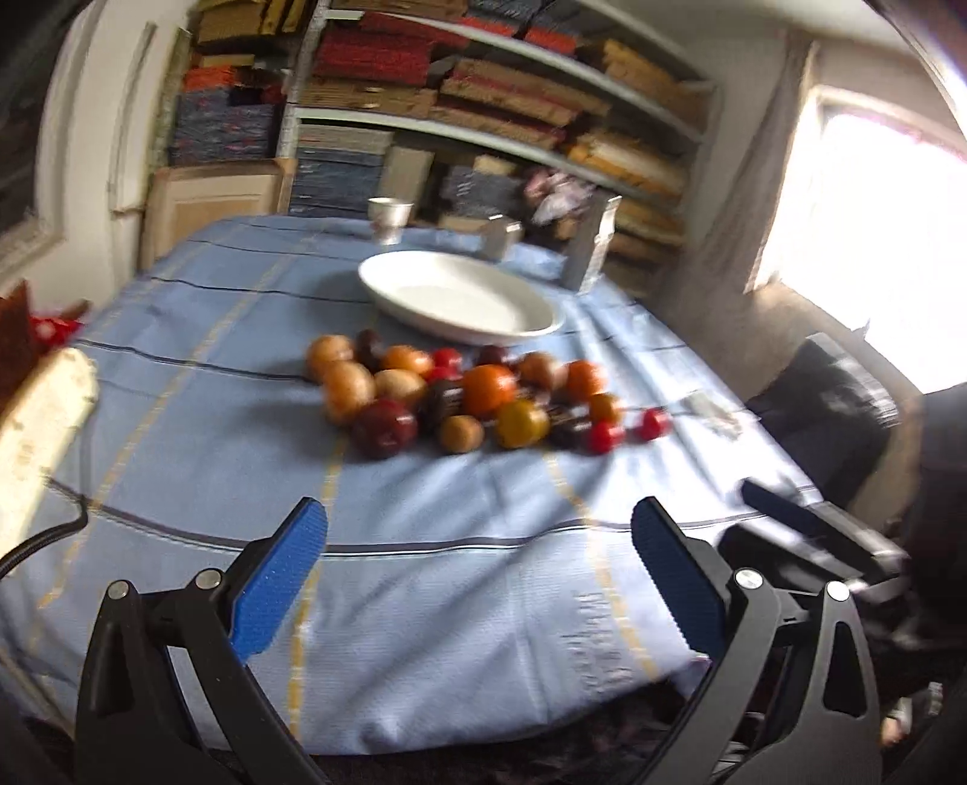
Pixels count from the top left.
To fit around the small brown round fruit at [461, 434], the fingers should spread 3.1 cm.
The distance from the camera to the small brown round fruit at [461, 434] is 25.6 cm.
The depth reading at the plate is 49.1 cm.
